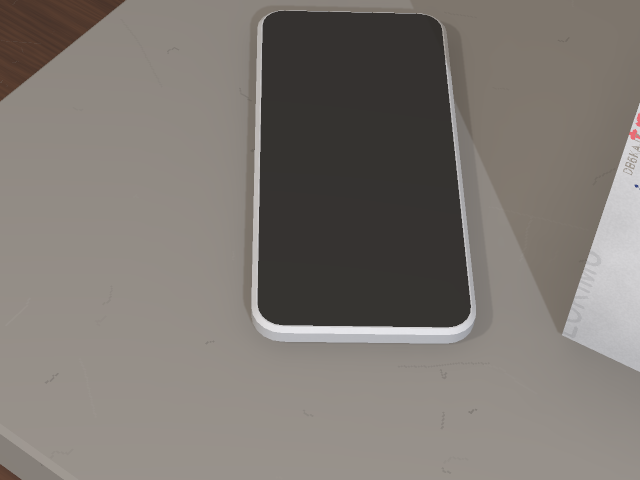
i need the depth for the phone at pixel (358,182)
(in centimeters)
46.4 cm

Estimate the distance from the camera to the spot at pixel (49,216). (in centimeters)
45.9 cm

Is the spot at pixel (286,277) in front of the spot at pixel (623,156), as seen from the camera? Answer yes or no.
no

